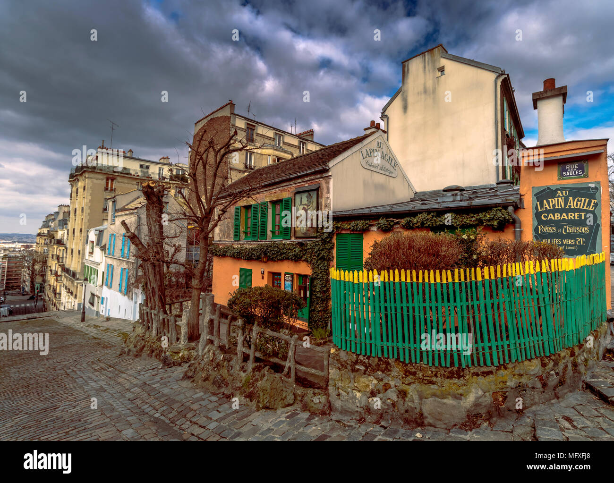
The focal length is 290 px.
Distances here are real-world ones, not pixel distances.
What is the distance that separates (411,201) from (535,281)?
22.7ft

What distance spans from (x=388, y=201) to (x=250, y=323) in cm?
989

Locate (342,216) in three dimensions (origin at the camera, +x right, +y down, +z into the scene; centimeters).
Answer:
(131, -93, 1096)

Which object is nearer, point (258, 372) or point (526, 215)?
point (258, 372)

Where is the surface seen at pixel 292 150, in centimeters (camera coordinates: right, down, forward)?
(-180, -1104, 3566)

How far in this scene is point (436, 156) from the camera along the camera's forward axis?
680 inches

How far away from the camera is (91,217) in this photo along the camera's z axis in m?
38.3

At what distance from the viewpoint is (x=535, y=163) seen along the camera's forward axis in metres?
8.02

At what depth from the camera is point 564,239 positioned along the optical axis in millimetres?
7738

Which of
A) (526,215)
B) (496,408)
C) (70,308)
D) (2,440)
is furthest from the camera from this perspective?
(70,308)

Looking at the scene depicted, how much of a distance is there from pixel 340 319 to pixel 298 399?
1.97m

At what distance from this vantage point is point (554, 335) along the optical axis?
487cm

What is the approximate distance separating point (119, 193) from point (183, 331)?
4071cm

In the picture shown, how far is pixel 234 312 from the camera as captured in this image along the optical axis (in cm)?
747

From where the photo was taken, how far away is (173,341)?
994 centimetres

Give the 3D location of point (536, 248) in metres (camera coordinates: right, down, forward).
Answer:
(4.81, 0.14, 6.17)

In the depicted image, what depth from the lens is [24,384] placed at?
9.66m

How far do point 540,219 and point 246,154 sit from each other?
27.2 m

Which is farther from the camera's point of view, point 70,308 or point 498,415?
point 70,308

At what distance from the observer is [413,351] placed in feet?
15.0

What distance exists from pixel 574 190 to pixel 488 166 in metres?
8.47

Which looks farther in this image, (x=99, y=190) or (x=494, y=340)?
(x=99, y=190)

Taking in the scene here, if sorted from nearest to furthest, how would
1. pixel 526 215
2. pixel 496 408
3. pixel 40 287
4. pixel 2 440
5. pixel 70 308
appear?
pixel 496 408 → pixel 2 440 → pixel 526 215 → pixel 70 308 → pixel 40 287
